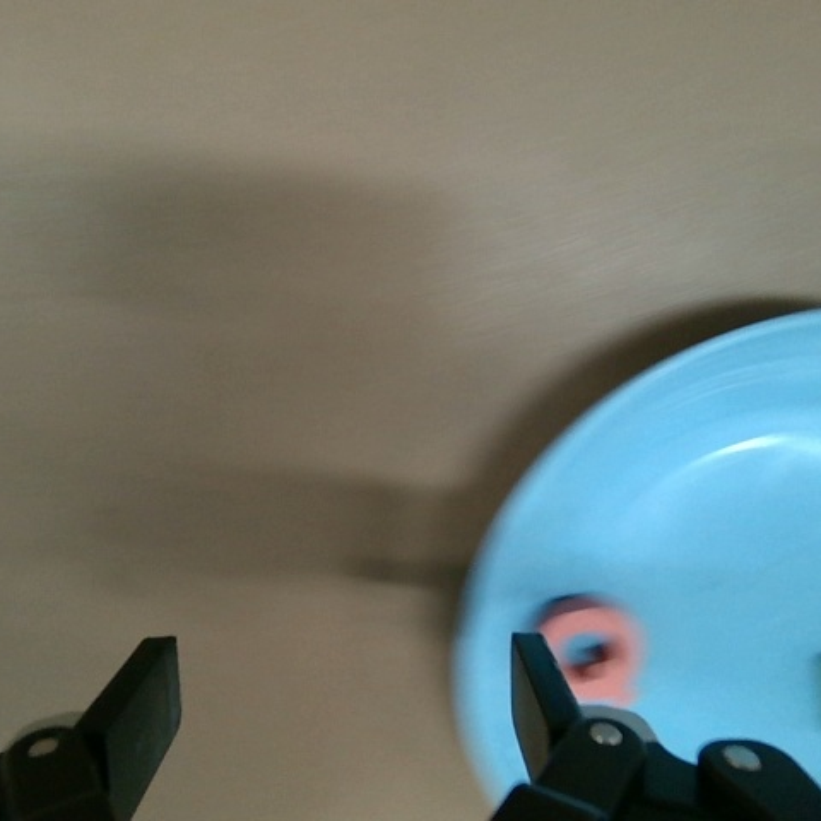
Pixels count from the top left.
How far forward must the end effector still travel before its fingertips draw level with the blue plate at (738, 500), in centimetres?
3.2
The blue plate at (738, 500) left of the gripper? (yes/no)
no
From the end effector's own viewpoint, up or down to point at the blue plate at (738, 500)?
up
